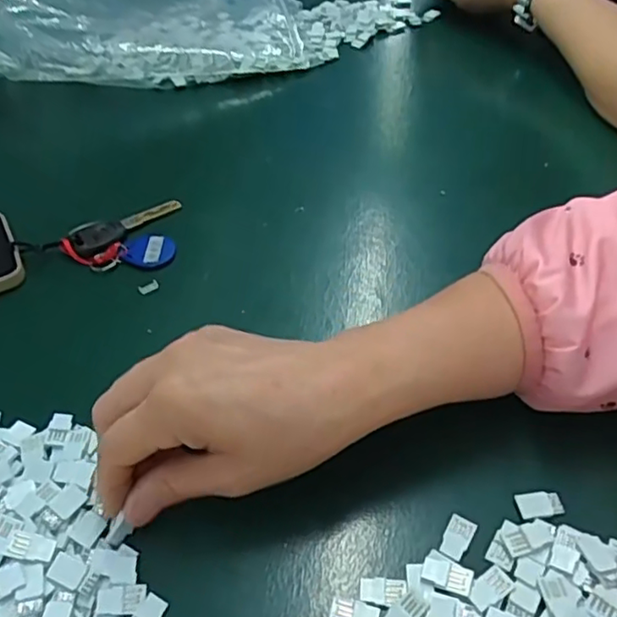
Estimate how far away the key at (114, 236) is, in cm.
43.3
